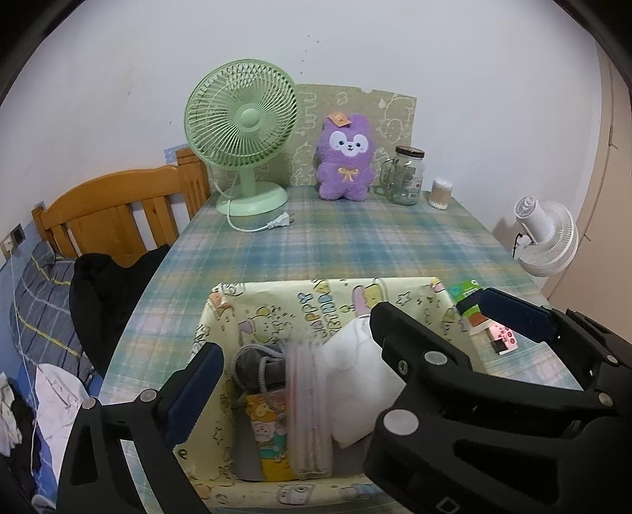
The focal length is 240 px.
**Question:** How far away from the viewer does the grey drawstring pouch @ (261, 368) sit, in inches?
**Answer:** 6.5 in.

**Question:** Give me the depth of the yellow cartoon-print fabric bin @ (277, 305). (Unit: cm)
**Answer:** 19.5 cm.

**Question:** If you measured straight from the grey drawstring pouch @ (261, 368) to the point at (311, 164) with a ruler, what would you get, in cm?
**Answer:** 56.4 cm.

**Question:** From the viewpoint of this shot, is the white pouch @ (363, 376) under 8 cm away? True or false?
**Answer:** False.

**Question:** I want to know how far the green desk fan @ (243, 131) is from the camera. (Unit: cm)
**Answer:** 34.2 cm.

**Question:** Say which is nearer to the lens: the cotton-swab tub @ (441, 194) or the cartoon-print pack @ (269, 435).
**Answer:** The cartoon-print pack.

